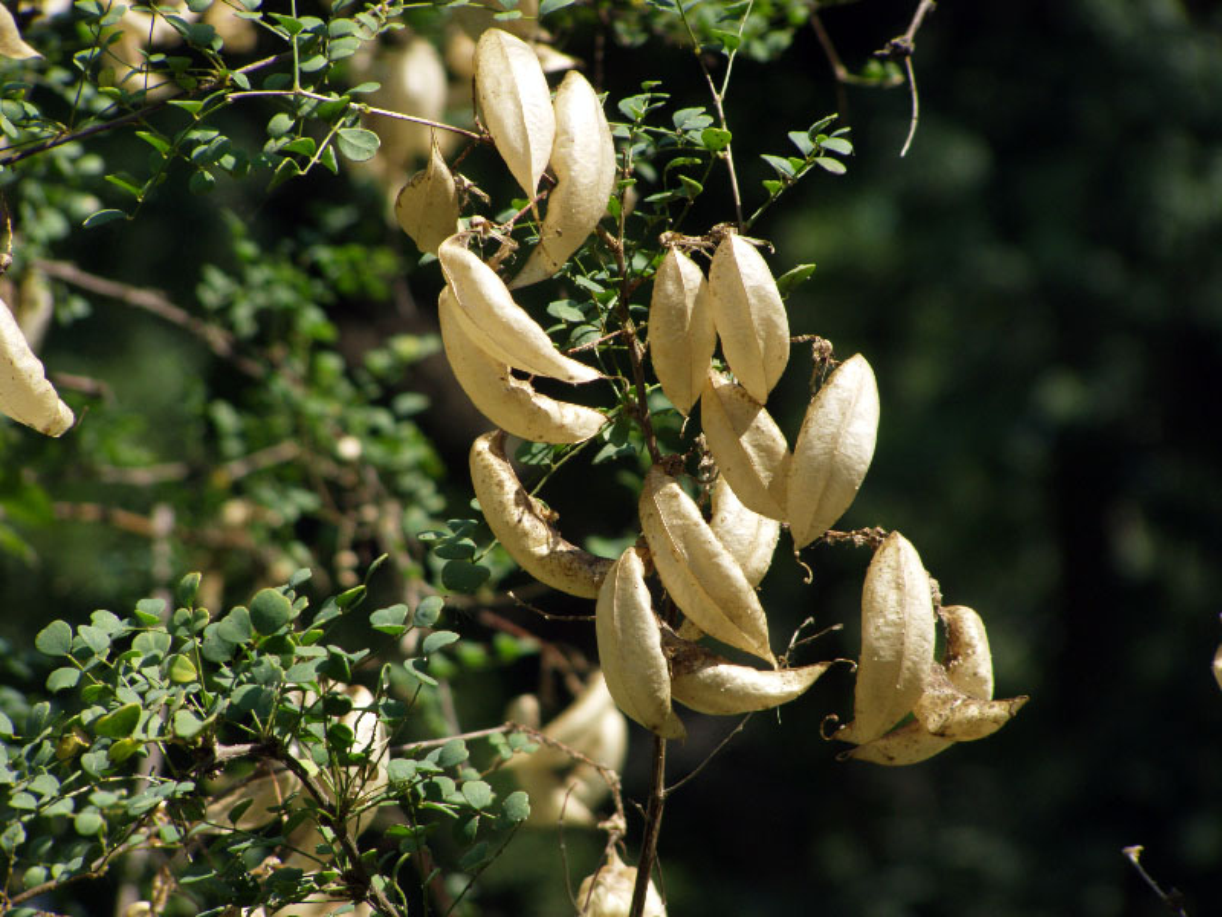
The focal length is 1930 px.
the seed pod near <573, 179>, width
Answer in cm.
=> 2 centimeters
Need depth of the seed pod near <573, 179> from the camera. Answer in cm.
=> 54 centimeters
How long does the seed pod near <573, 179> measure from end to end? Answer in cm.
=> 6 centimeters
